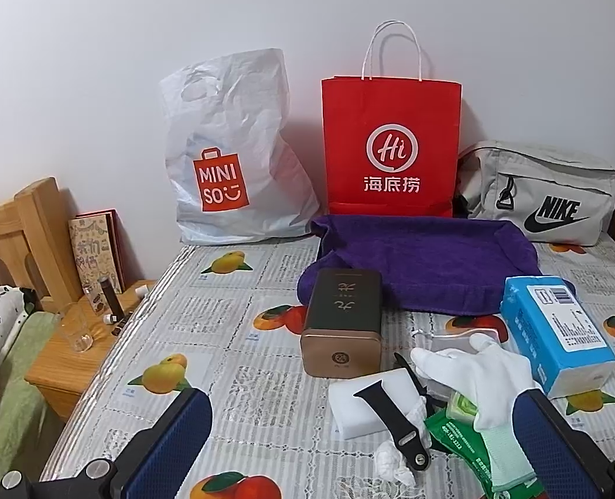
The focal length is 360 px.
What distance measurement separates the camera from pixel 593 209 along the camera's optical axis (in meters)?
0.533

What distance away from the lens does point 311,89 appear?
0.662 m

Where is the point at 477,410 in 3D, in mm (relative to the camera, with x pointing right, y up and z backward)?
(139, -134, -253)

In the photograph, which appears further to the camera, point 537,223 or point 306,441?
point 537,223

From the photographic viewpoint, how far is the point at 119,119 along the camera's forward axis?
2.374 ft

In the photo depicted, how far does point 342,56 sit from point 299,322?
0.503 metres

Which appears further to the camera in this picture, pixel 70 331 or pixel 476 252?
pixel 70 331

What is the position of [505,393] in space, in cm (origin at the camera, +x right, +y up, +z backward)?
(16.3, -11.9, -25.0)

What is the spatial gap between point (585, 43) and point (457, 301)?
2.163ft

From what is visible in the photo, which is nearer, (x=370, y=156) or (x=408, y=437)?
(x=408, y=437)

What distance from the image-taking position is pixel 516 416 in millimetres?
91

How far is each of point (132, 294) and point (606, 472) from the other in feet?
3.145

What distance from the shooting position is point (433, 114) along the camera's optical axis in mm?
536

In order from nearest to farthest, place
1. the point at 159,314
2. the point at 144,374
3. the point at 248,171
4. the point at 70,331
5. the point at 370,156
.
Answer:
the point at 144,374
the point at 159,314
the point at 248,171
the point at 370,156
the point at 70,331

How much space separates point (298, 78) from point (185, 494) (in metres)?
0.686

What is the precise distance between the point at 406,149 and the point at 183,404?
0.561 m

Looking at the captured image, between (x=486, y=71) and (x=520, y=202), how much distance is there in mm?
279

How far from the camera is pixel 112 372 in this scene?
1.293 feet

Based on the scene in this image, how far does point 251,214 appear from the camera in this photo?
1.925 ft

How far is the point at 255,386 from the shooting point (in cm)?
36.7

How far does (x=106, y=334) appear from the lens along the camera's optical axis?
72.2cm

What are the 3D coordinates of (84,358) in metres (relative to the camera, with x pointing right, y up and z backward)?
(-0.502, -0.218, -0.655)

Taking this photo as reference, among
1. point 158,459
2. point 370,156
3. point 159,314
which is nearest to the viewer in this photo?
point 158,459
